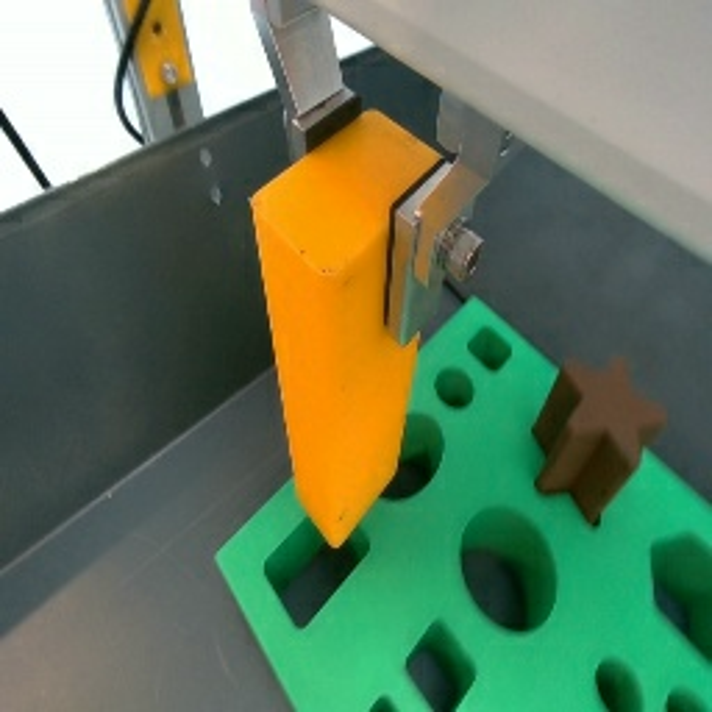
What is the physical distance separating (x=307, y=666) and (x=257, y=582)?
41 mm

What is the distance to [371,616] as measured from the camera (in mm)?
223

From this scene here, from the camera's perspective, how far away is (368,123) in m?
0.138

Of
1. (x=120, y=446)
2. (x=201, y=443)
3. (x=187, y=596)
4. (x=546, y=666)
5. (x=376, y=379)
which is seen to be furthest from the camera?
(x=201, y=443)

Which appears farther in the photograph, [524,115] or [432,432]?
[432,432]

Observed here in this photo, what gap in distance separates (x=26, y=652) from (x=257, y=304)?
217mm

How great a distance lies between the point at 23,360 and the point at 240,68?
0.256m

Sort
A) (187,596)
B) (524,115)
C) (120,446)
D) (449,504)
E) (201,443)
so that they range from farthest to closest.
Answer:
1. (201,443)
2. (120,446)
3. (187,596)
4. (449,504)
5. (524,115)

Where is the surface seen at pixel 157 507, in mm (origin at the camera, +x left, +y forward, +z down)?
(133, 301, 80)

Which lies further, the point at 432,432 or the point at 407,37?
the point at 432,432

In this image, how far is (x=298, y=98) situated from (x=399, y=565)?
0.605 ft

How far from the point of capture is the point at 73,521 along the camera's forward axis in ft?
0.968

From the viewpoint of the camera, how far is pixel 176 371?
308mm

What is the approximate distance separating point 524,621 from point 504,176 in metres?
0.266

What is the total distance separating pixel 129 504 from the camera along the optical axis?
30.2 cm

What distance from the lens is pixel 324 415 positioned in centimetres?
15.7

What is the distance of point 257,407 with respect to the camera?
0.343 metres

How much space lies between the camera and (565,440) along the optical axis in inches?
8.90

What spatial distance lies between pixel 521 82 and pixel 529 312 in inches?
12.48

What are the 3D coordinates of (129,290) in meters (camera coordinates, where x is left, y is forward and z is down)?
(0.135, 0.267, -0.030)

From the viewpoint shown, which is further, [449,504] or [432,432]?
[432,432]

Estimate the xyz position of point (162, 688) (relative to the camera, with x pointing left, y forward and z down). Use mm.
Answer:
(108, 249, 145)

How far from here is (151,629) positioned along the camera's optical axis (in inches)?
10.40
